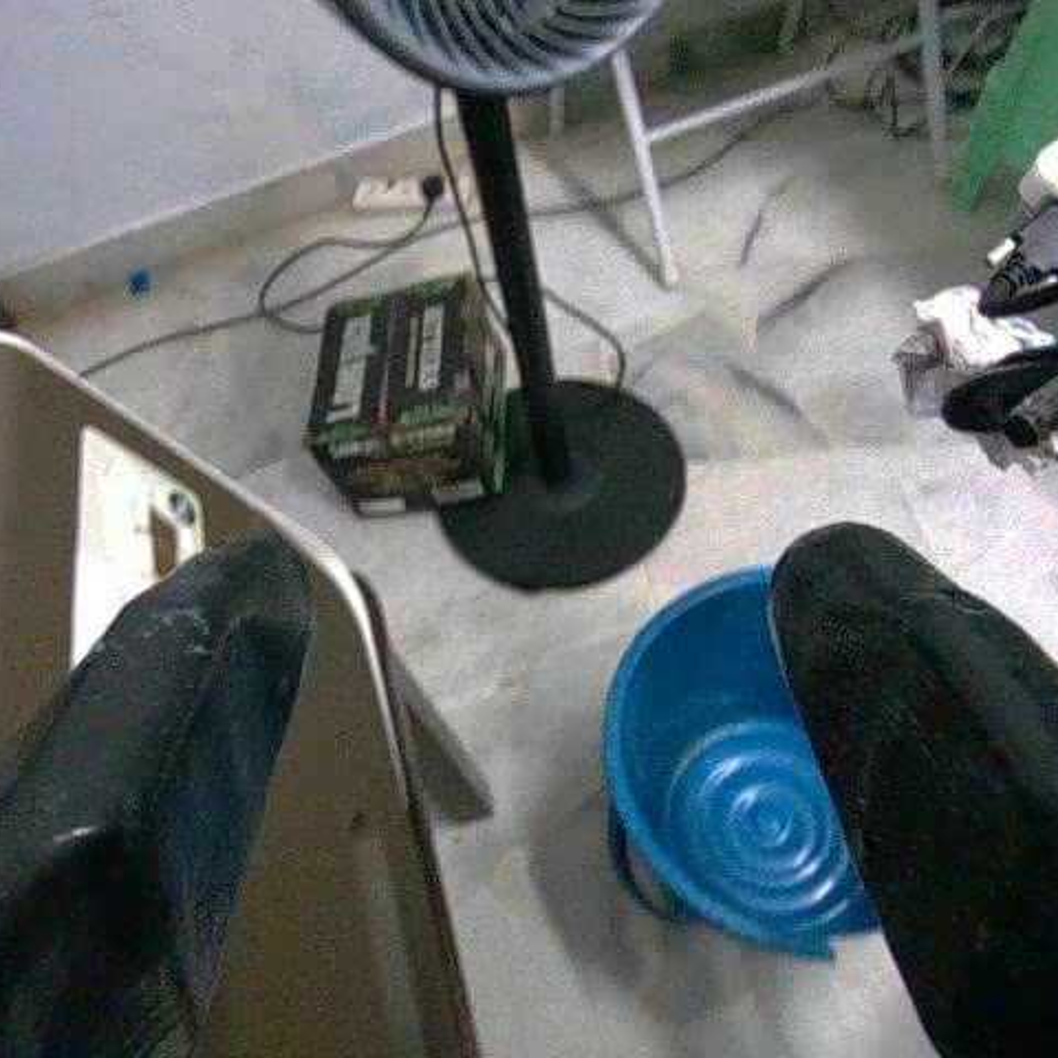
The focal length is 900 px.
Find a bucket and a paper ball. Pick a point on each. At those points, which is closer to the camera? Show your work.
Bucket: pixel (741, 770), depth: about 83.6 cm
Paper ball: pixel (953, 349), depth: about 32.8 cm
Depths: 32.8 < 83.6
Closer: paper ball
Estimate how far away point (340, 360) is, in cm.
99.4
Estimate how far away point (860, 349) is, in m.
1.040
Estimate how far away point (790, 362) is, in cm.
104.8
